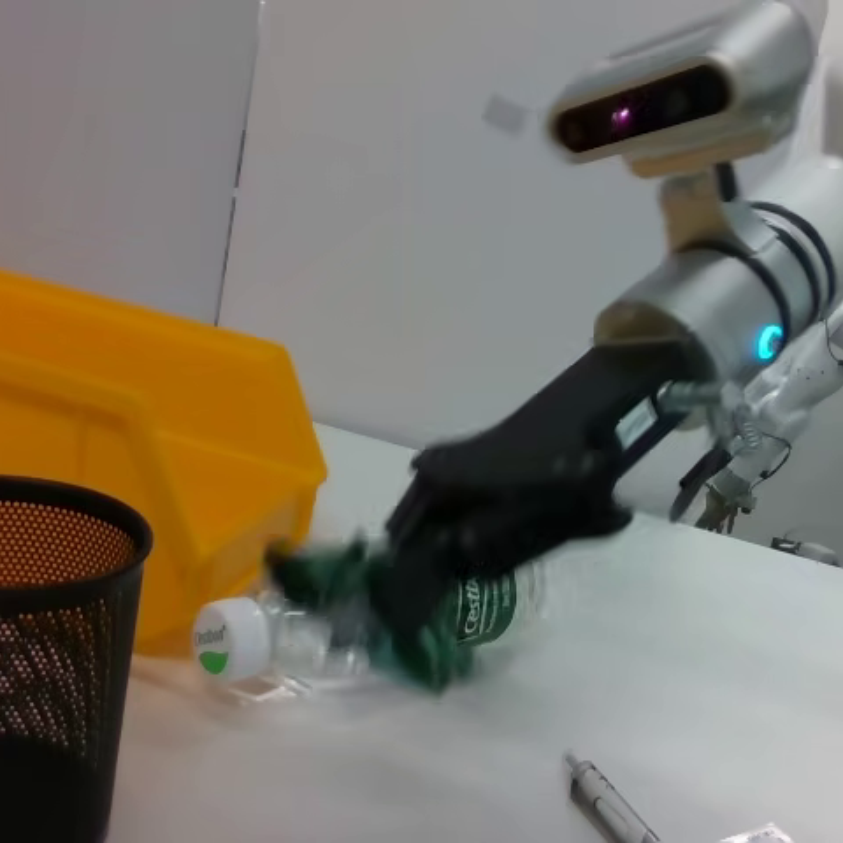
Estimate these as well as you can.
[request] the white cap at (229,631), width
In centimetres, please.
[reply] Close to 3.1 cm.
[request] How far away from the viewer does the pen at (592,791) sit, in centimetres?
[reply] About 41.9 cm.
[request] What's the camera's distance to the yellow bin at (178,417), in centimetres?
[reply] The camera is 55.5 cm from the yellow bin at (178,417).
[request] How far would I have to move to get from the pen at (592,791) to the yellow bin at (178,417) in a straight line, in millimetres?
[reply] Looks like 282 mm.
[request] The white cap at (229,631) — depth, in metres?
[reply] The white cap at (229,631) sits about 0.415 m away.
